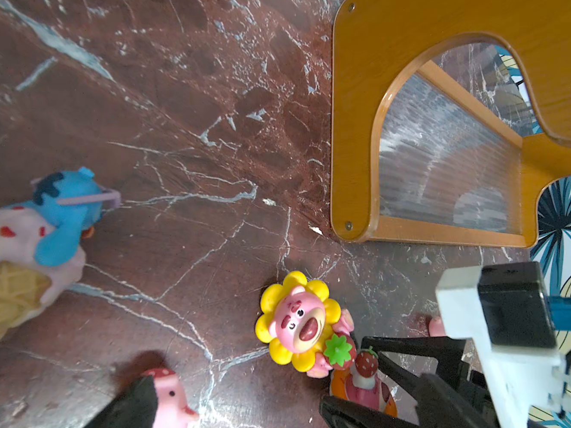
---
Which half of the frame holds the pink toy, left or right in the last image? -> left
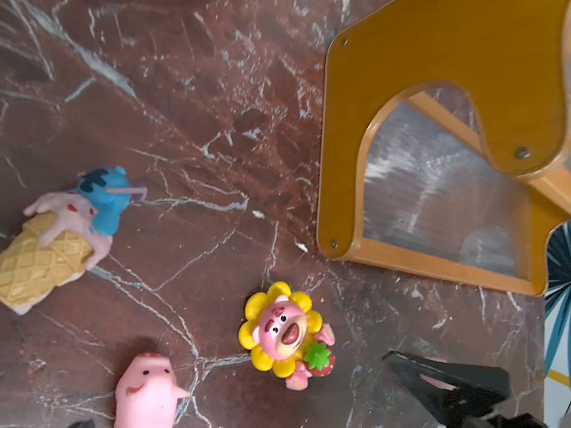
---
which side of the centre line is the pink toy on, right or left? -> left
